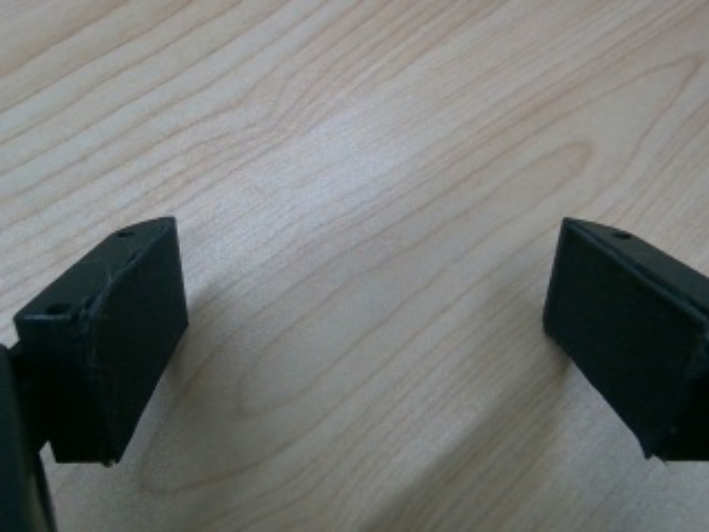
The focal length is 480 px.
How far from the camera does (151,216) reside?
114mm

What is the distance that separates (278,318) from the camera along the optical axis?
0.347 feet

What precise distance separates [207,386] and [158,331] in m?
0.022

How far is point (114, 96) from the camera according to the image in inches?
4.99

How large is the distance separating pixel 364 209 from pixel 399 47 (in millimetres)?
55

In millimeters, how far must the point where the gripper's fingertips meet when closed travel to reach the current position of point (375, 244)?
7

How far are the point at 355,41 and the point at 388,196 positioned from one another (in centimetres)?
5.3

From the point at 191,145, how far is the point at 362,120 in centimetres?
4.5

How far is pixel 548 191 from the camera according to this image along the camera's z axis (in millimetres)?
123

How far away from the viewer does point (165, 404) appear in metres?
0.097

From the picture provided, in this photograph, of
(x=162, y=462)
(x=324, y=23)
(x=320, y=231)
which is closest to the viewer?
(x=162, y=462)

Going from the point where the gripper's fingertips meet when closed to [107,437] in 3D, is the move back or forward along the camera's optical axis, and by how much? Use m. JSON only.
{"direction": "back", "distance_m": 0.042}

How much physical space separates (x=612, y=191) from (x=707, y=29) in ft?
0.236

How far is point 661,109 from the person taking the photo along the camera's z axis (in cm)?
13.5

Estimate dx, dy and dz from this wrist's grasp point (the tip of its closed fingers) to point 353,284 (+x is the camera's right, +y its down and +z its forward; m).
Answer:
(-0.001, 0.009, 0.002)

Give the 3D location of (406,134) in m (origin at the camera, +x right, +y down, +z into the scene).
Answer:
(0.014, -0.035, 0.127)

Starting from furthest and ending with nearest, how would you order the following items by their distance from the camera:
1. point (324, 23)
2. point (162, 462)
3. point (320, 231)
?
point (324, 23) > point (320, 231) > point (162, 462)

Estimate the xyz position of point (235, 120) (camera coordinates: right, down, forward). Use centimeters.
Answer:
(-3.1, -3.8, 12.6)

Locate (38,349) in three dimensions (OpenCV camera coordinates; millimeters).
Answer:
(-41, 11, 60)

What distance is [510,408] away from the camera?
101 mm

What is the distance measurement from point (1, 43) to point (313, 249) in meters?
0.110

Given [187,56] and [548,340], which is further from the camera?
[187,56]

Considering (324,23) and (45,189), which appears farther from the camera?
(324,23)

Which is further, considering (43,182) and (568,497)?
(43,182)

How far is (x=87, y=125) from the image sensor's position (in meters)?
0.123

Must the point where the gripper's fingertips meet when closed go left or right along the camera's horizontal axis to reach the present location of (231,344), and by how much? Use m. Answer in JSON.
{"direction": "left", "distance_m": 0.027}

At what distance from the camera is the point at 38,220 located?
0.111 m
